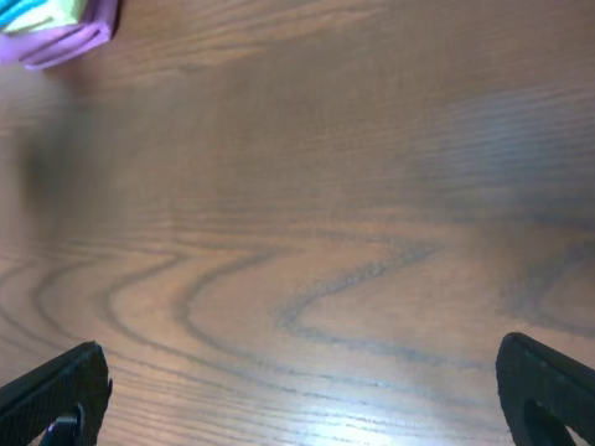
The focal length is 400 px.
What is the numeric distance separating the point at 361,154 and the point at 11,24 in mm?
450

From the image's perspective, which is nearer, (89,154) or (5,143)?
(89,154)

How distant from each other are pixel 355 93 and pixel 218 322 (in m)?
0.192

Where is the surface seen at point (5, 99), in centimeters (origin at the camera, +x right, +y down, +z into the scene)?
(-42.3, -17.9, 57.1)

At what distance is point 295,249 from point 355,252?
0.043 metres

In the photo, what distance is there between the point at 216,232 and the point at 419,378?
0.587 feet

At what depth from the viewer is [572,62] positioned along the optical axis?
0.730ft

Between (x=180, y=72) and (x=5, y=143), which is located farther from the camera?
(x=5, y=143)

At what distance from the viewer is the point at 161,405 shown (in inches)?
11.72

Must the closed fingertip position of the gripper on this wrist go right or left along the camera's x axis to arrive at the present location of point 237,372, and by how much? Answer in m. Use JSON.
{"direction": "left", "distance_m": 0.040}

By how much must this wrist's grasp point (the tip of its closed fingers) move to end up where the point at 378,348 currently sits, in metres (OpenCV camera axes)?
(0.048, 0.039, 0.139)

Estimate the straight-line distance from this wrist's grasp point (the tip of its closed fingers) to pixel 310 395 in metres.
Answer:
0.167

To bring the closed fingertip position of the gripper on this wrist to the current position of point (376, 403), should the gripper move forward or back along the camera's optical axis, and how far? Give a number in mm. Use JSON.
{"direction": "forward", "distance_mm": 132}

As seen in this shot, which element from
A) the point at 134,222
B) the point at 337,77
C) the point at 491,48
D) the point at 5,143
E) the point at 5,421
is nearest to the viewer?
the point at 5,421

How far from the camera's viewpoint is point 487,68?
0.802ft

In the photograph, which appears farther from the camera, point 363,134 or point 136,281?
point 136,281

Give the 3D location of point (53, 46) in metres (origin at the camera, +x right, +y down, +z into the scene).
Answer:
(-0.295, -0.214, 0.479)

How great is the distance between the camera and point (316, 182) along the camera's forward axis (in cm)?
28.2

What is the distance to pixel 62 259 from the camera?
1.326ft

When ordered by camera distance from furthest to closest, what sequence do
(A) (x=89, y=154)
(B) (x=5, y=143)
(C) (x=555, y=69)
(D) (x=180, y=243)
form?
(B) (x=5, y=143) > (A) (x=89, y=154) > (D) (x=180, y=243) > (C) (x=555, y=69)

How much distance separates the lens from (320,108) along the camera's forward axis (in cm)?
29.7

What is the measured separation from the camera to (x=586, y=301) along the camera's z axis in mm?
193

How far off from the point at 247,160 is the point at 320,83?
3.20 inches

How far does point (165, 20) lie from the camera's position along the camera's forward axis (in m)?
0.425

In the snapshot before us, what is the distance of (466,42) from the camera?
0.838ft

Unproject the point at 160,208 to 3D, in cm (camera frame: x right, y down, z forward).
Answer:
(-12.1, -1.3, 35.2)

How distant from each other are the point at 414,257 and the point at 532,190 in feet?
0.236
